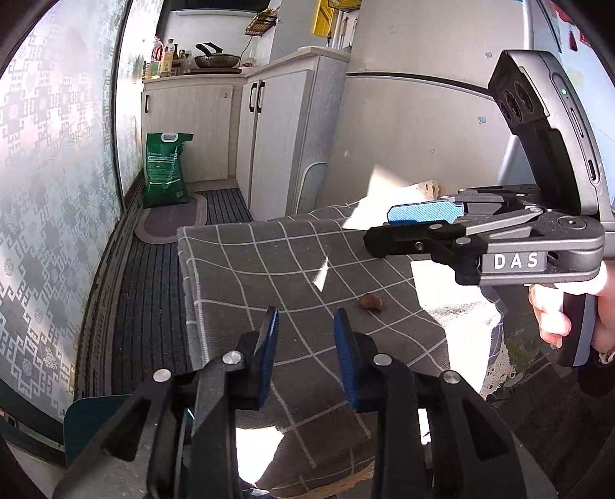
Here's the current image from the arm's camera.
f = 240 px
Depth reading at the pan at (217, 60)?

Its depth is about 99.9 cm.

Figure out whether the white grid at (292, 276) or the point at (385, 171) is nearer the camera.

The white grid at (292, 276) is nearer the lens.

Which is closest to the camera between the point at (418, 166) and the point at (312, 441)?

The point at (312, 441) is nearer.

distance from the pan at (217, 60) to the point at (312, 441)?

It's about 166.1 cm.

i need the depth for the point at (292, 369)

It's roughly 12.0 cm from the lens.

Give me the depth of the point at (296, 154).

Depth: 56.0 cm.

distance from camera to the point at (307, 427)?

About 9.2 cm from the camera.

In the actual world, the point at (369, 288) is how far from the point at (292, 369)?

11.3 cm

